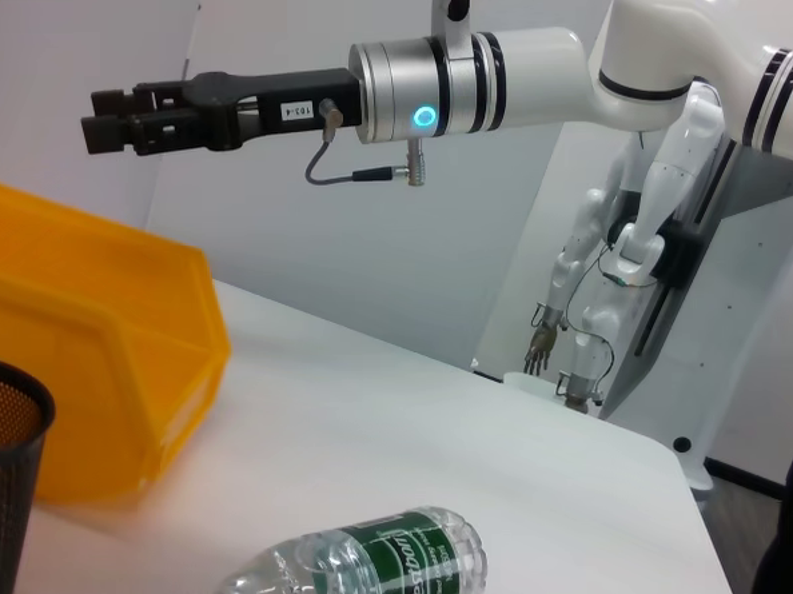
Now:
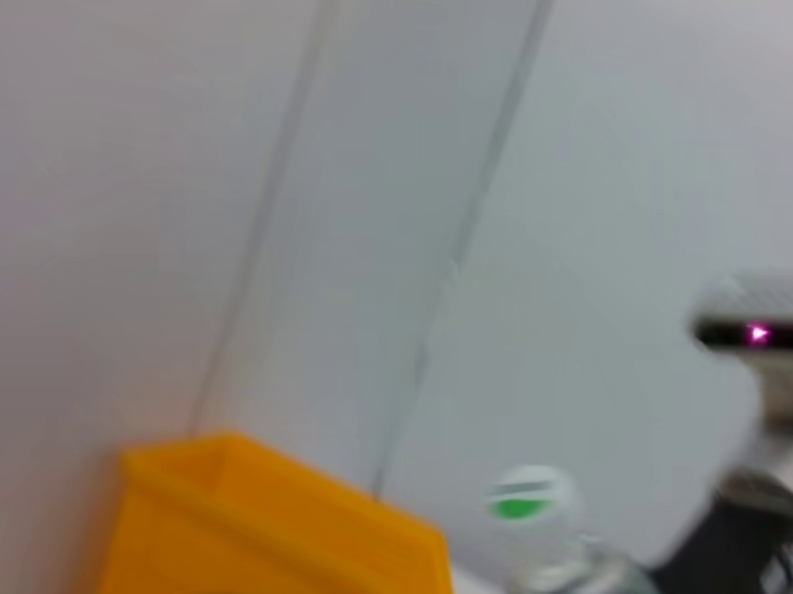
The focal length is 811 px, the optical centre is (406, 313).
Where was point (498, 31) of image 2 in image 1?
out of view
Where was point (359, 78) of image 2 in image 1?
out of view
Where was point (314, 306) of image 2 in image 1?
[21, 7]
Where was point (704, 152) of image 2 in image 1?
out of view
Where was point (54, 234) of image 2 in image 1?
out of view
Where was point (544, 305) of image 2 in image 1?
[323, 10]
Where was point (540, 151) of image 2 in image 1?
out of view
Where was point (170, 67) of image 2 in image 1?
out of view
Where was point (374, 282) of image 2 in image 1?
out of view
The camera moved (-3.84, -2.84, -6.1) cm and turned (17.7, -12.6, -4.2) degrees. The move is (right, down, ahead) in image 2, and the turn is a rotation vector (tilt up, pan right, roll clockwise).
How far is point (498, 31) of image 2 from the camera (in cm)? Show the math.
In image 1: out of view, so can't triangulate
Estimated depth ≈ 81.4 cm
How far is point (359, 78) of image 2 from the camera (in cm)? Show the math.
In image 1: out of view, so can't triangulate
Estimated depth ≈ 61.5 cm
